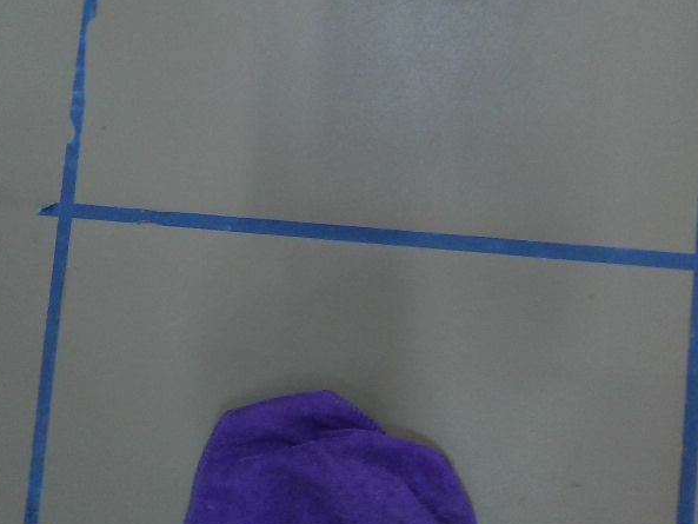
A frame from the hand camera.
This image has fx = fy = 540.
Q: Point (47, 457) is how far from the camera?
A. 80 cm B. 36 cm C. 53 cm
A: B
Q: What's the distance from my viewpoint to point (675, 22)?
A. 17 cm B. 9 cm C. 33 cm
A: C
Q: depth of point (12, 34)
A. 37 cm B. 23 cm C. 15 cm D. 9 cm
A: A
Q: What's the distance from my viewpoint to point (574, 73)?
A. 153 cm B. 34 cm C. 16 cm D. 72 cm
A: B
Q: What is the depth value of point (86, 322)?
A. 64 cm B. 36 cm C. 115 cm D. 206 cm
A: B
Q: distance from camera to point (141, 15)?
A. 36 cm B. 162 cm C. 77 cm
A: A
